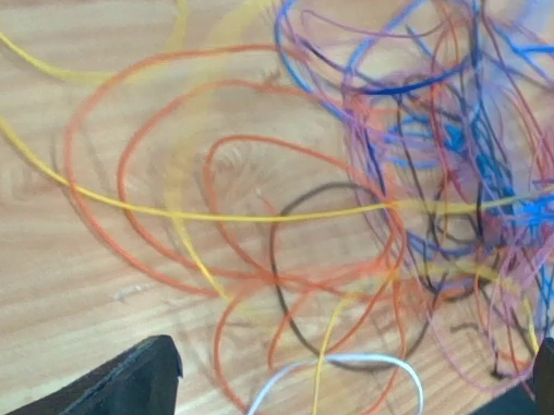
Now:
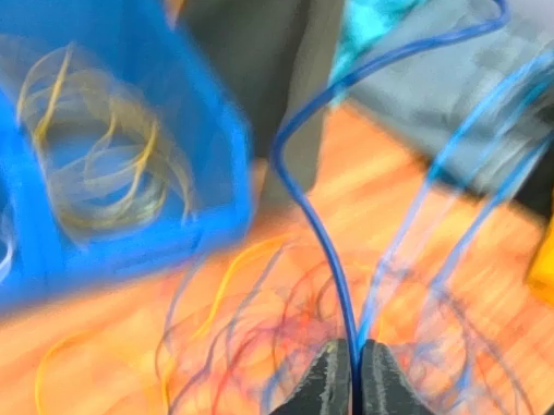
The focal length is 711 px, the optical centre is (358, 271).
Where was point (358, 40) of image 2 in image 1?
out of view
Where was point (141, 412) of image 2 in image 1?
[228, 109]
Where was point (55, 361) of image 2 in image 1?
[135, 1]
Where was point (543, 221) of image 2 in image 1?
out of view
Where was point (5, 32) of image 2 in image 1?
out of view
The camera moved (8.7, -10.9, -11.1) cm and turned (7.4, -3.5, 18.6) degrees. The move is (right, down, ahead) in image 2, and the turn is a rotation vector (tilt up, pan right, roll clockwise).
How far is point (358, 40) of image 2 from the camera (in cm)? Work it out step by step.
In image 1: out of view, so can't triangulate
Depth by eye ≈ 75.8 cm
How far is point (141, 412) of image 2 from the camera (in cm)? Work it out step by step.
In image 1: (228, 109)
Lens distortion: small
With the camera's turn undone = (228, 109) rotated by (-7.4, 3.5, -18.6) degrees = (245, 244)
Parallax in y = 244 − 412 = -168 px
Pixels from centre = 244 − 271 = -27 px
Depth = (focal length × move down − pixels from centre × move ahead) ÷ parallax = (711 × (-10.9) − (-27) × (-11.1)) ÷ (-168) = (-7749.9 − 299.7) ÷ (-168) = -8049.6 ÷ (-168) = 47.9 cm
